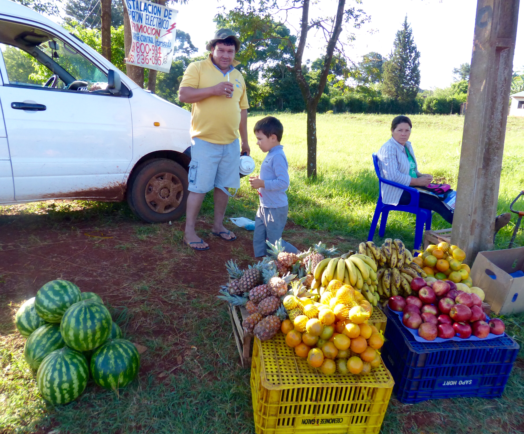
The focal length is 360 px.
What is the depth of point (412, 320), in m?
2.354
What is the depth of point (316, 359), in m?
1.917
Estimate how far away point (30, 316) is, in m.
2.438
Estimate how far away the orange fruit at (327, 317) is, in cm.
200.8
